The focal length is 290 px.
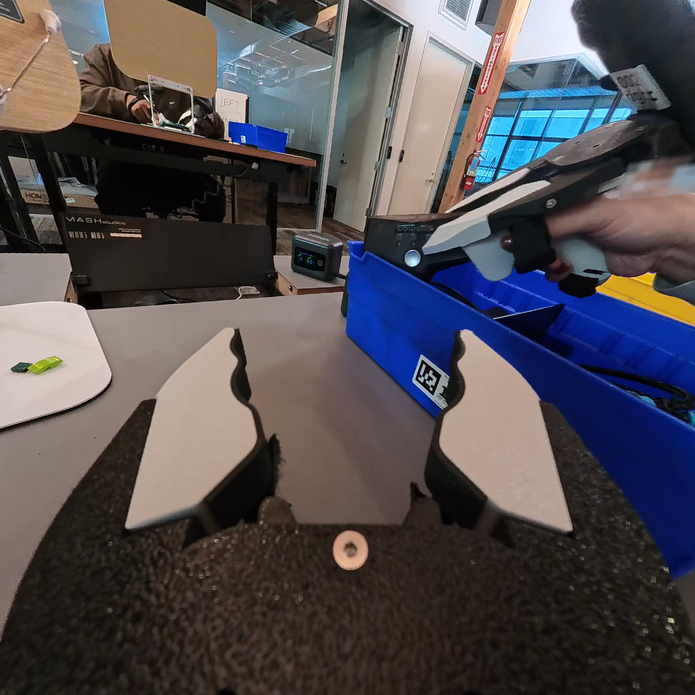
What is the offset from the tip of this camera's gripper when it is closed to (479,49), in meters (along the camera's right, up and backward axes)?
(1.833, 4.128, -3.899)

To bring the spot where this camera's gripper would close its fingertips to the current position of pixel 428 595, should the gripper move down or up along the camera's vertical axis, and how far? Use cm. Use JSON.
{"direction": "down", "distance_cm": 4.7}

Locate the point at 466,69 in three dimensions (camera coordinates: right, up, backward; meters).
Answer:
(1.694, 3.958, -4.154)

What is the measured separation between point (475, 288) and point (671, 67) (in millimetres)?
252

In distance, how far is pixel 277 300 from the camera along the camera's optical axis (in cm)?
38.8

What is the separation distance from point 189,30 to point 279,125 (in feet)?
8.627

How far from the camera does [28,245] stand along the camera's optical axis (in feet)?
4.053

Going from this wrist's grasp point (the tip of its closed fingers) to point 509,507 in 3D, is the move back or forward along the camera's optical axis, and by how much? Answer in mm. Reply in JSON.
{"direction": "back", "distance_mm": 84}

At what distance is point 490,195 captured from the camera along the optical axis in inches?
9.43

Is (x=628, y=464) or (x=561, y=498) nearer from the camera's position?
(x=561, y=498)

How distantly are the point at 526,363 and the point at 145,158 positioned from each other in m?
1.597

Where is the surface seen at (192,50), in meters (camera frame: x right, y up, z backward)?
(-0.581, 1.114, -1.095)

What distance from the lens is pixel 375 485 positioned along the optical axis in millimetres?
184

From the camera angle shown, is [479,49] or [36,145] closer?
[36,145]

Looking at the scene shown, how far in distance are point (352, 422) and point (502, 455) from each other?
0.163 m

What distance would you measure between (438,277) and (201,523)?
0.376 m

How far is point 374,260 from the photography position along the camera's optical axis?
0.260 m

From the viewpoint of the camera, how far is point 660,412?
123 millimetres

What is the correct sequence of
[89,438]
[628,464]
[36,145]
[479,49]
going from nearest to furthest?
[628,464] < [89,438] < [36,145] < [479,49]

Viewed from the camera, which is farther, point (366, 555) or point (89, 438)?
point (89, 438)

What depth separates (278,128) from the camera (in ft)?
10.819

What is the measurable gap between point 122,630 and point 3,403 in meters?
0.231

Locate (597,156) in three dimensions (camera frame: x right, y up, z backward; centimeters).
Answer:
(15.1, 11.5, -17.6)

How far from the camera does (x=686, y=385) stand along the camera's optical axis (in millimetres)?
254

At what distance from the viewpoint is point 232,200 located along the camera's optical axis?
7.964ft

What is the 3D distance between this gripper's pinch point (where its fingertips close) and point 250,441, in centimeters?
8.2

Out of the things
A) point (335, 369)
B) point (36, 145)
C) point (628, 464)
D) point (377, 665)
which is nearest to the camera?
point (377, 665)
